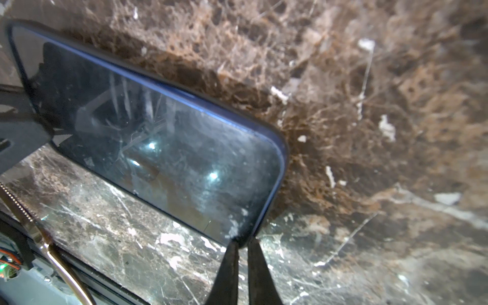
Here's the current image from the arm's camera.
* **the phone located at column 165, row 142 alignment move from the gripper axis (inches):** 1.5 to the left; 2.1 up
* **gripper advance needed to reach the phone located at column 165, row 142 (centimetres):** 1.6
